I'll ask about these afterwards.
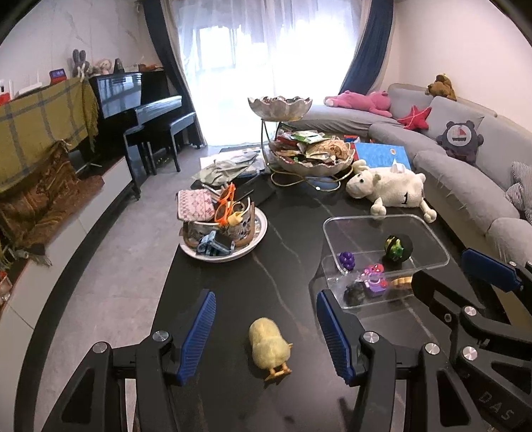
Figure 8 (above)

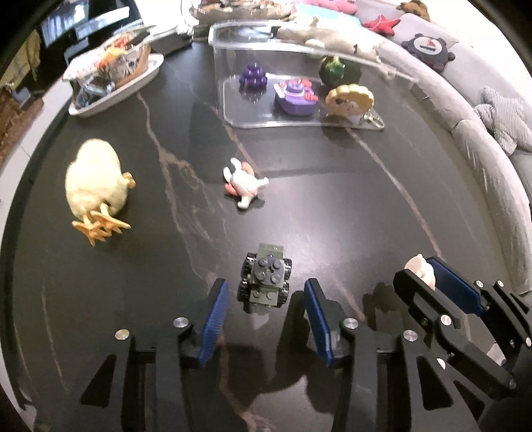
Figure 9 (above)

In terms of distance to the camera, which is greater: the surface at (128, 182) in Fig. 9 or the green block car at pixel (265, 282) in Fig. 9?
the surface at (128, 182) in Fig. 9
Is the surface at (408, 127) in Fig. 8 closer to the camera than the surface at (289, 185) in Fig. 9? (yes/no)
no
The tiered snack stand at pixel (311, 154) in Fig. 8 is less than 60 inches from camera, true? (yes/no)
yes
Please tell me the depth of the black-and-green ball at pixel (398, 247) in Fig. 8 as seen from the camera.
about 14.9 inches
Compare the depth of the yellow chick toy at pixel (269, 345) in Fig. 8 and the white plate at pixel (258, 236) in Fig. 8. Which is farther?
the white plate
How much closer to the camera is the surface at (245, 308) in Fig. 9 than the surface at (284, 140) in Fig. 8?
21.9 inches
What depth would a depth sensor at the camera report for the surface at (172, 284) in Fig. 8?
about 15.7 inches
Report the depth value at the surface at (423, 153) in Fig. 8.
about 41.4 inches
